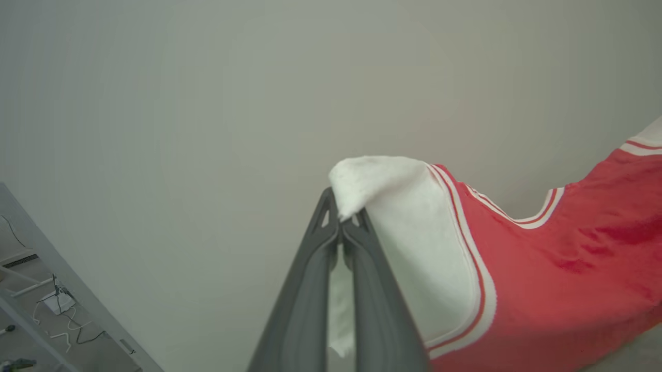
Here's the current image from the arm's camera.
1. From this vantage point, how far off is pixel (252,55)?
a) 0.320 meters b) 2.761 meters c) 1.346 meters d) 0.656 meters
a) 0.320 meters
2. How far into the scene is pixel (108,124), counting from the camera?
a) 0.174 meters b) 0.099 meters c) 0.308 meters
c) 0.308 meters
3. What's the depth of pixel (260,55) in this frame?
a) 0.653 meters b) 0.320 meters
b) 0.320 meters
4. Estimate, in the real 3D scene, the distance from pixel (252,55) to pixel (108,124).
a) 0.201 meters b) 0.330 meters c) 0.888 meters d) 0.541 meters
a) 0.201 meters
